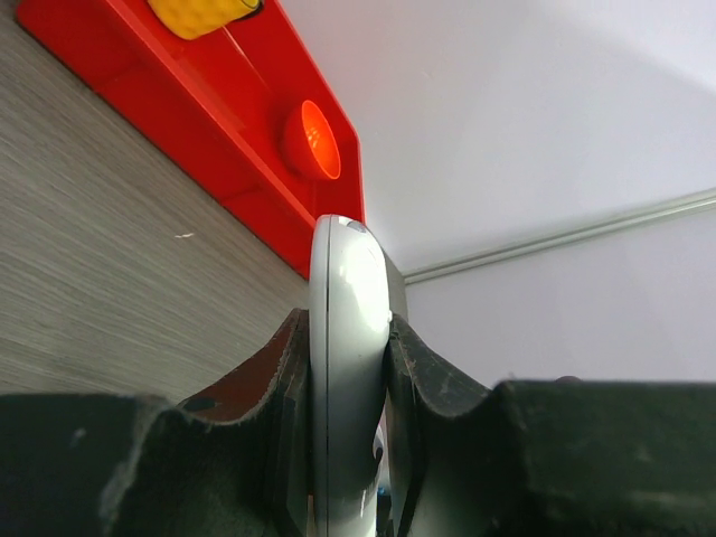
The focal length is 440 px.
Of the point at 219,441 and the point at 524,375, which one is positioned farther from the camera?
the point at 524,375

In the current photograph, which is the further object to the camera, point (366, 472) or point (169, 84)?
point (169, 84)

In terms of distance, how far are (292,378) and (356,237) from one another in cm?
3.7

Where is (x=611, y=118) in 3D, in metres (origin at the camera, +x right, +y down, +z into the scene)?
(0.431, -0.261, 0.741)

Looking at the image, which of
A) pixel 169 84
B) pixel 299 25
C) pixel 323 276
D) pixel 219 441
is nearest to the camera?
pixel 219 441

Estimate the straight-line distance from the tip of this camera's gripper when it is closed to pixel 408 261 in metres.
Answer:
0.943

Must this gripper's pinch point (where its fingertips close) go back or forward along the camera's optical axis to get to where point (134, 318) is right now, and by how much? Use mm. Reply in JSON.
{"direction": "forward", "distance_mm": 166}

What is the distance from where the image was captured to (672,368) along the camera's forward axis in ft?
2.601

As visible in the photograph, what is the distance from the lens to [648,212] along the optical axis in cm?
93.6

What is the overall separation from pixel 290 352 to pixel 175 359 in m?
0.271

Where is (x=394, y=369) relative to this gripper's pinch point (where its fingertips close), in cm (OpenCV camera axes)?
(1.1, 0.4, -5.0)

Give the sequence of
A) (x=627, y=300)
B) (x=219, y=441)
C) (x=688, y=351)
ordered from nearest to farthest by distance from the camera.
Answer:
(x=219, y=441), (x=688, y=351), (x=627, y=300)

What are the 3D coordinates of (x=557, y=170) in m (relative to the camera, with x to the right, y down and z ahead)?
(0.384, -0.193, 0.842)

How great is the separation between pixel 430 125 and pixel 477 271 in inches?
17.26

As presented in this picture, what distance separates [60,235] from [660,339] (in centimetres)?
95.1

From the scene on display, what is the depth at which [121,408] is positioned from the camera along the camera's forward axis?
33 millimetres

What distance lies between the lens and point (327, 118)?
67.0 centimetres

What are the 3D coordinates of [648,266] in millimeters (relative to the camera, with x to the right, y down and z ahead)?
(599, -8, 899)

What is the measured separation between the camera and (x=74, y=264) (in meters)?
0.283

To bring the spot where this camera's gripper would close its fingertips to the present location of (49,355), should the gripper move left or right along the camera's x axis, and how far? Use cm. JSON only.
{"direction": "left", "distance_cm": 17.7}

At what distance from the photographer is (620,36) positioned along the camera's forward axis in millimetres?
623

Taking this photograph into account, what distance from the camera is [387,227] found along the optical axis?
96.7 centimetres

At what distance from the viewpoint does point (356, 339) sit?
10.1cm

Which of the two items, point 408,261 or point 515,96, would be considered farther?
point 408,261

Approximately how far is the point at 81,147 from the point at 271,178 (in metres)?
0.149

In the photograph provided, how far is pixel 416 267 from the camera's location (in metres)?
1.109
